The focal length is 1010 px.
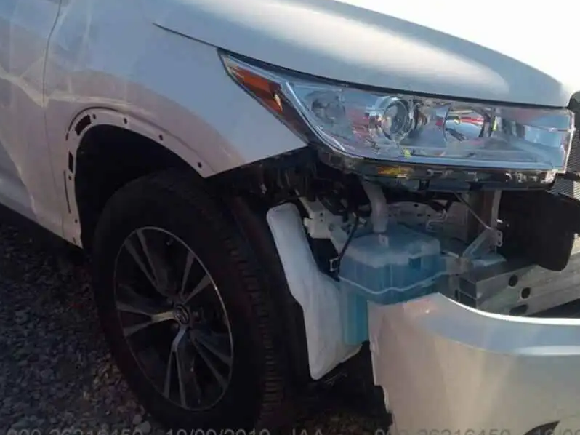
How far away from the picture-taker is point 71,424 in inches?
130

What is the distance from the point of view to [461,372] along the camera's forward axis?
216 cm

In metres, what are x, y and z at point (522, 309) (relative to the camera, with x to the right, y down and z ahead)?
(0.55, 0.22, 2.36)

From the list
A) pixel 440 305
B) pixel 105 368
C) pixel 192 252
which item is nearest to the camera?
pixel 440 305

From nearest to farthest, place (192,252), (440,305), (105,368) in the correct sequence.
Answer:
1. (440,305)
2. (192,252)
3. (105,368)

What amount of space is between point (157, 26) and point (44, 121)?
0.64 meters

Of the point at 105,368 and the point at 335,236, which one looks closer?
the point at 335,236

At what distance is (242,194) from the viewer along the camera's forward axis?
8.48 ft

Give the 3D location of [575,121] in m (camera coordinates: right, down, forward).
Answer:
(0.69, -0.23, 2.40)

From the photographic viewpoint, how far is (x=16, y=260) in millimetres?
4461

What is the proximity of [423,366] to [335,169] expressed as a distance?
49 cm

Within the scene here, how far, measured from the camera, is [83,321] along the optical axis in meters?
3.91

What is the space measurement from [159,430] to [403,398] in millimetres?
1163

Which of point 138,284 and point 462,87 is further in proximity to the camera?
point 138,284

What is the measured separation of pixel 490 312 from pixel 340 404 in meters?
0.60

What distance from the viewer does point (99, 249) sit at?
3080 millimetres

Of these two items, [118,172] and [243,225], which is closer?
[243,225]

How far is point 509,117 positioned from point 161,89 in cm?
93

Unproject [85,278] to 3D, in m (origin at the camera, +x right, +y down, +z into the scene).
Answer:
(-0.83, 0.24, 4.22)

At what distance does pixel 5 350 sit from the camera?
12.3 ft

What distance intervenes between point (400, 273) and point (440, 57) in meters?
0.51

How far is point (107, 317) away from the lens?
3.19m

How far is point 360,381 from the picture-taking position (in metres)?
2.61
